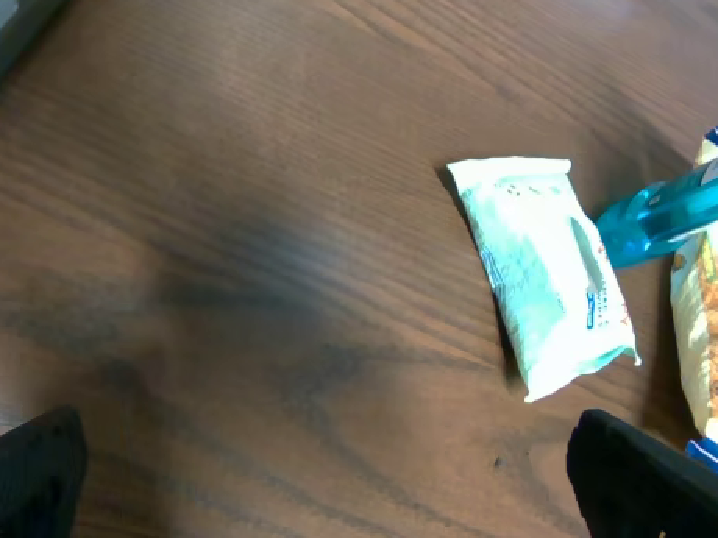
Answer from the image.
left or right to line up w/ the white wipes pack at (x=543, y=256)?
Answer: right
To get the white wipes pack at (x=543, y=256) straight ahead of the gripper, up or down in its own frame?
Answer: down
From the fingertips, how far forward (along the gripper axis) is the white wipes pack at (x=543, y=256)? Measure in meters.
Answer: 0.14
